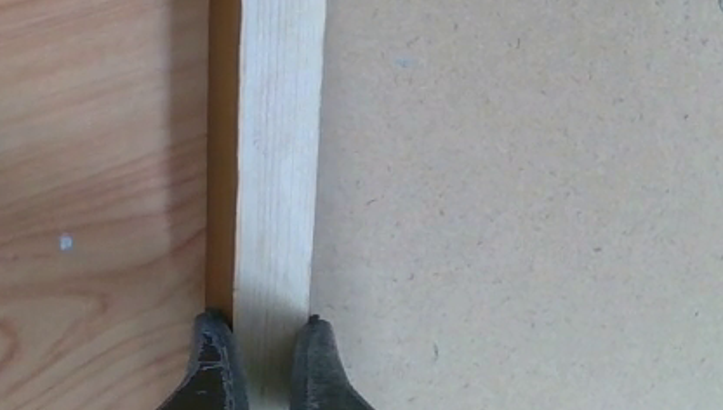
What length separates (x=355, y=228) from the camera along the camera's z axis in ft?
0.527

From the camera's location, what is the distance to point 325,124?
150 millimetres

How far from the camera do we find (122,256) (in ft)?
0.466

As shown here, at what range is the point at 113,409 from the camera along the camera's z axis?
0.488 ft

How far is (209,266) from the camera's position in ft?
0.484

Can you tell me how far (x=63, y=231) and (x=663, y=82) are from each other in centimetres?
14.0

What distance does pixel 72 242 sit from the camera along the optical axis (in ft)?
0.450

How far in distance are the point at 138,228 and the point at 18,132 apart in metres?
0.028

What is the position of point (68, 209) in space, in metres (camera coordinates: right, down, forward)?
(-0.055, 0.001, 0.136)

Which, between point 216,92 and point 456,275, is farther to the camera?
point 456,275

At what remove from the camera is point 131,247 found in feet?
0.468

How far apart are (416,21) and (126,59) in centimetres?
5.7

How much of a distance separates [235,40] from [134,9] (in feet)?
0.067

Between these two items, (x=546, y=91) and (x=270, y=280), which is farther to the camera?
(x=546, y=91)

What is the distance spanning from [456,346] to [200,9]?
0.099m

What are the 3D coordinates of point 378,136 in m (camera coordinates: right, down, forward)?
(0.003, -0.014, 0.156)

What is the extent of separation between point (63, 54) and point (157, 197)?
0.031 meters

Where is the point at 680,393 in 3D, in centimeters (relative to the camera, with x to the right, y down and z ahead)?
(9.0, 5.4, 22.0)

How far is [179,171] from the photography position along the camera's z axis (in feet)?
0.470

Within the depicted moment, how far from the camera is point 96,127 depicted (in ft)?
0.441
